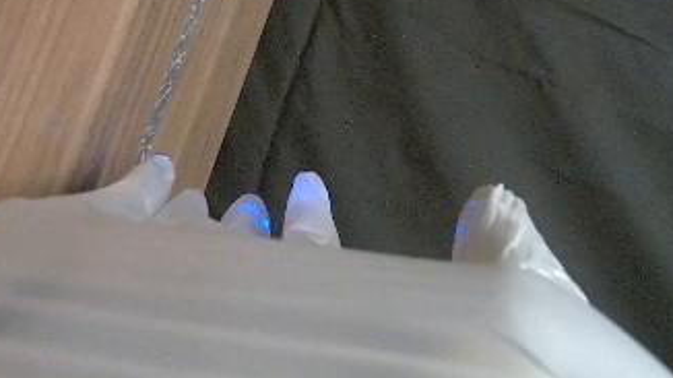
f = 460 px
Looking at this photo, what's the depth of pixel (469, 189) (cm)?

Approximately 54.6 centimetres

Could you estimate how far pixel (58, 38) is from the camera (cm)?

Approximately 13.0 centimetres

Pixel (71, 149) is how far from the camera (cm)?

Approximately 16.3 centimetres

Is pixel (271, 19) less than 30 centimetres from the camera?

No

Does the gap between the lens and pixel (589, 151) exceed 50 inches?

No

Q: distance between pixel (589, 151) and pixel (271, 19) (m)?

Approximately 0.392 metres

